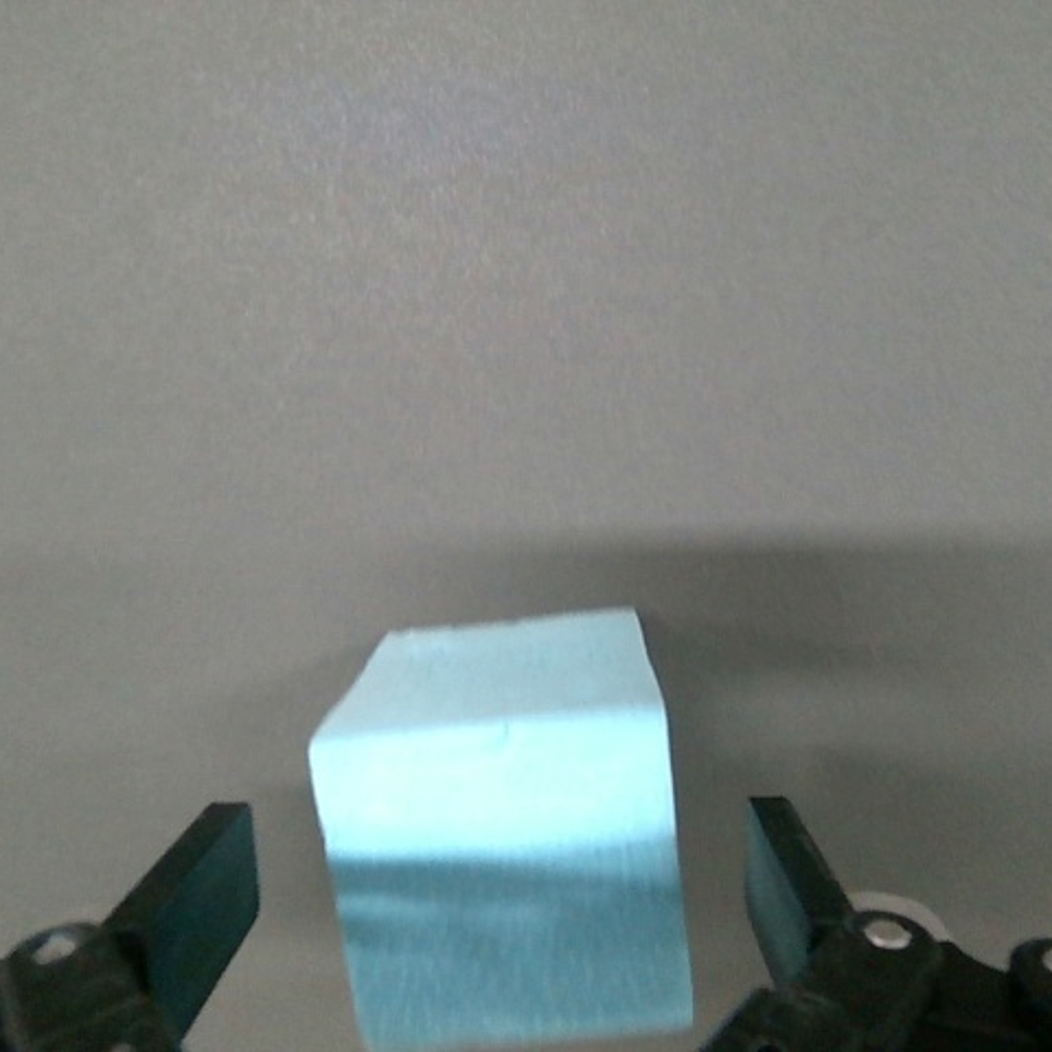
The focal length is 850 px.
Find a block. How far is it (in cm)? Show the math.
Position in the image: (502, 853)
Endpoints: (325, 850), (675, 818)
Size in the image = √((675 − 325)² + (850 − 818)²) = 351 px
True size ≈ 5.7 cm
Depth = focal length × true size / size in the image = 850 × 5.7 / 351 = 13.8 cm
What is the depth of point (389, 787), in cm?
13.6
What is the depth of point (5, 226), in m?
0.186
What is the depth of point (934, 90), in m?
0.174
